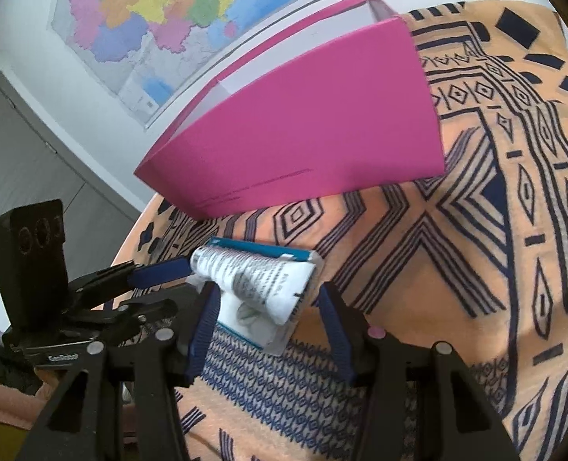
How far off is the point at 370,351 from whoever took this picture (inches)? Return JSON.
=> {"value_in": 2.8}
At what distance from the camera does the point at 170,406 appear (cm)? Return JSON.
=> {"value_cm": 4.5}
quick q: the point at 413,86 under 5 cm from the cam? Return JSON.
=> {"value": false}
